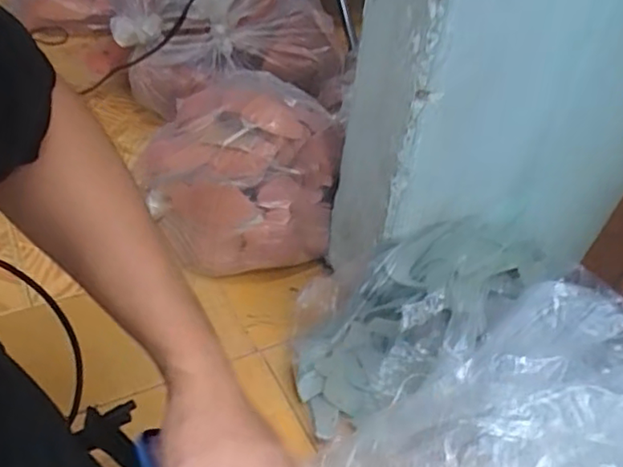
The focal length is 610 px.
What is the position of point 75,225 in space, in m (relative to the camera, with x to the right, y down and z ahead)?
(-0.139, -0.005, 0.351)

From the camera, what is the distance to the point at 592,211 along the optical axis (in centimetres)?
80.0

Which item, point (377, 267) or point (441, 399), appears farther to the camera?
point (377, 267)

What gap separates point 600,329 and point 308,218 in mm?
328

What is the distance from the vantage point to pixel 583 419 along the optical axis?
0.50 meters

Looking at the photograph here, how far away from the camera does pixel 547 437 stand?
1.636ft

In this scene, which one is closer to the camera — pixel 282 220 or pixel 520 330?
pixel 520 330

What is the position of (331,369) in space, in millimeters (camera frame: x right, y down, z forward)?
(21, 147, 659)

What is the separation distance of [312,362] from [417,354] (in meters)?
0.12

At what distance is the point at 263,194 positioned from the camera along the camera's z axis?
0.70 m

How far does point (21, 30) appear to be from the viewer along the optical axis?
333 mm

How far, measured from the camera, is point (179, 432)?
1.091 feet

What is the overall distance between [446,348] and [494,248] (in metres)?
0.14

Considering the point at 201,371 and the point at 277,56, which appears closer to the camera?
the point at 201,371

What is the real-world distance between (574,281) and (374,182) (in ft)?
0.72

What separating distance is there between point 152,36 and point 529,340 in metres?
0.69

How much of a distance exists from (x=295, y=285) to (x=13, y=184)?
1.532ft

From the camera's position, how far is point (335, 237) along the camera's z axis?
0.78 m

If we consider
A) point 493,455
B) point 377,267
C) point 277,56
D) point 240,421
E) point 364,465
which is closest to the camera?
point 240,421

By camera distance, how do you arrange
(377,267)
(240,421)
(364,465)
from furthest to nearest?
(377,267)
(364,465)
(240,421)

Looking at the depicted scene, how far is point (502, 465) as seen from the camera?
1.639ft

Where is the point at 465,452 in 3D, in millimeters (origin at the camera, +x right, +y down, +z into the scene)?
(127, 181, 508)

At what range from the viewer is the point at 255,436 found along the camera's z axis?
347 mm
